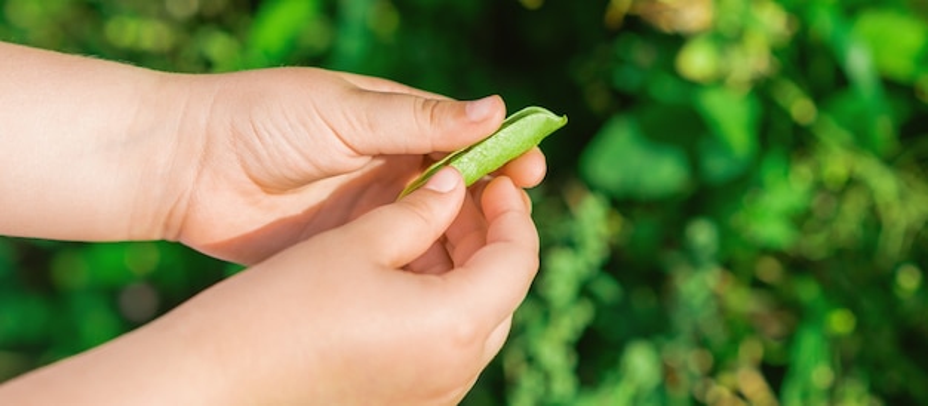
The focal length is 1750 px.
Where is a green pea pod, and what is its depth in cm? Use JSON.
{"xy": [497, 145], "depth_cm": 48.3}
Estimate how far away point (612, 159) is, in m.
0.58
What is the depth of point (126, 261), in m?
0.67
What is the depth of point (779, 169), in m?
0.58
